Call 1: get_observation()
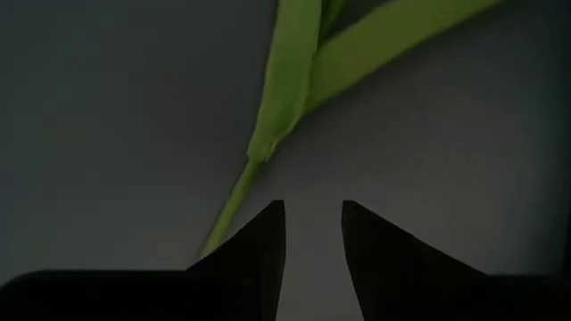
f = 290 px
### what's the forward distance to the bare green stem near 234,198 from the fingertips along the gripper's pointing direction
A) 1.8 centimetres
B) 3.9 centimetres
A) 1.8 centimetres

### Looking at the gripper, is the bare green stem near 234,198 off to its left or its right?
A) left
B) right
A) left

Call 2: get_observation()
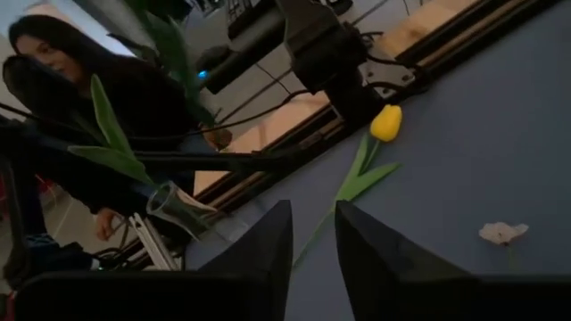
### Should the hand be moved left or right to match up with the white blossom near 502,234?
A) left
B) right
B) right

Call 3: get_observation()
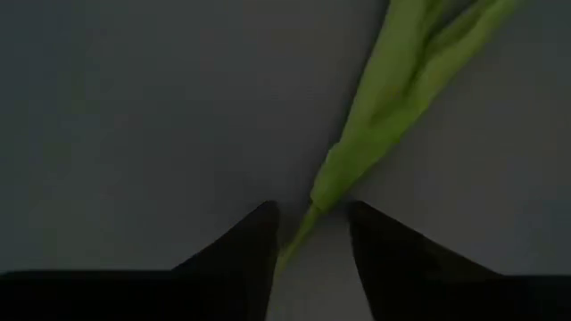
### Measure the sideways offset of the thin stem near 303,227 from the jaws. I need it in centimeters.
0.5 centimetres left

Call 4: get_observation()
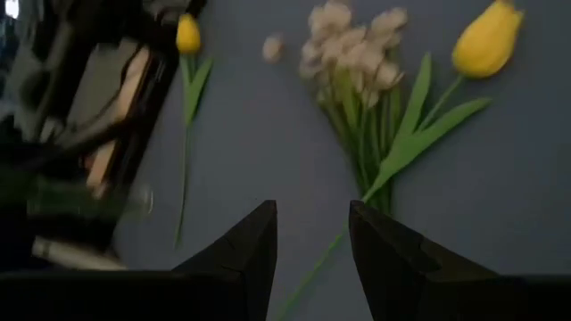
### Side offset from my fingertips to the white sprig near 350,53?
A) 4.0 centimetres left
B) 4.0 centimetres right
B) 4.0 centimetres right

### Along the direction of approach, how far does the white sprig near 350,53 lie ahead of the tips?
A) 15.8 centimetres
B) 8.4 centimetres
A) 15.8 centimetres

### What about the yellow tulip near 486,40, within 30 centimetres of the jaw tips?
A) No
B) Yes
B) Yes

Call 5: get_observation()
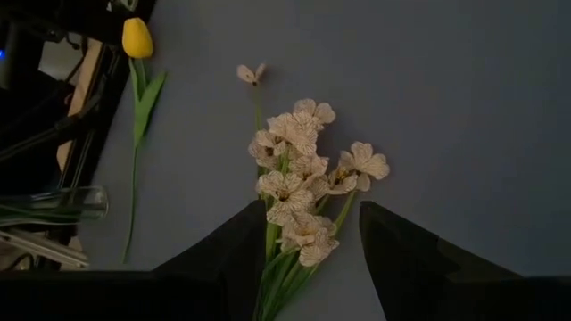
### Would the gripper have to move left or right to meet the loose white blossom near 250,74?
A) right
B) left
B) left

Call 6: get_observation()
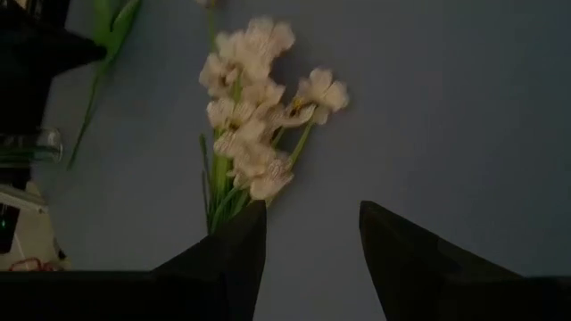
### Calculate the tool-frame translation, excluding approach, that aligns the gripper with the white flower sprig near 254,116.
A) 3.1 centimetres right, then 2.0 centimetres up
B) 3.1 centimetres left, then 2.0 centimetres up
B) 3.1 centimetres left, then 2.0 centimetres up

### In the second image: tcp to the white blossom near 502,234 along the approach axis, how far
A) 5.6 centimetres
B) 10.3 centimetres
B) 10.3 centimetres

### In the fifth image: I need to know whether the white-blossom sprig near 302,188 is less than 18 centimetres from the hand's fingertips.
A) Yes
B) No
A) Yes

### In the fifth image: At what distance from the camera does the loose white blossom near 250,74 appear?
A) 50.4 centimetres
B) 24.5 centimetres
B) 24.5 centimetres

